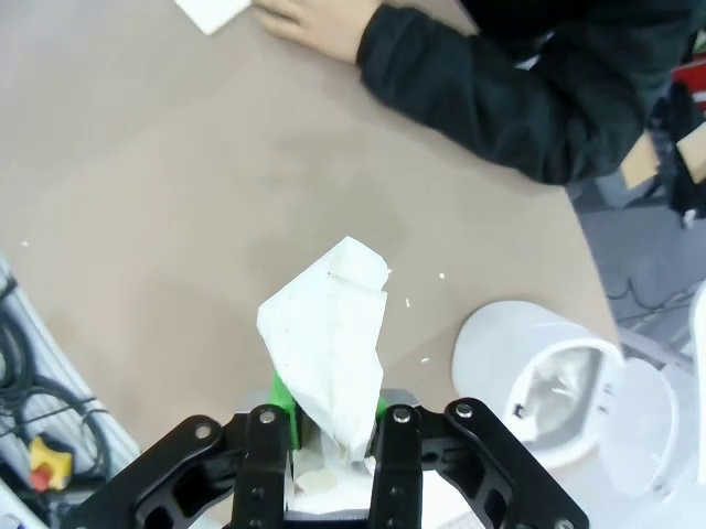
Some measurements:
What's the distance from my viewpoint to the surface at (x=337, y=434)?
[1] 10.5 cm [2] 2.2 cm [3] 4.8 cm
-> [1] 10.5 cm
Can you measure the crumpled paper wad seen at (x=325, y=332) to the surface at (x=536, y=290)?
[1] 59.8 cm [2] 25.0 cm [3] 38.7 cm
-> [3] 38.7 cm
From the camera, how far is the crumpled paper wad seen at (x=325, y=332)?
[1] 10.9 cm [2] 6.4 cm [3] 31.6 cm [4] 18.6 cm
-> [1] 10.9 cm
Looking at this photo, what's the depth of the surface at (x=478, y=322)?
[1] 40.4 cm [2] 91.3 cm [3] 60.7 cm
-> [1] 40.4 cm
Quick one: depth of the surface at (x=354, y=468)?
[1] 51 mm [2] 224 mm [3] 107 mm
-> [3] 107 mm
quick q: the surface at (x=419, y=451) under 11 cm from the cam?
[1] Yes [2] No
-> [1] Yes
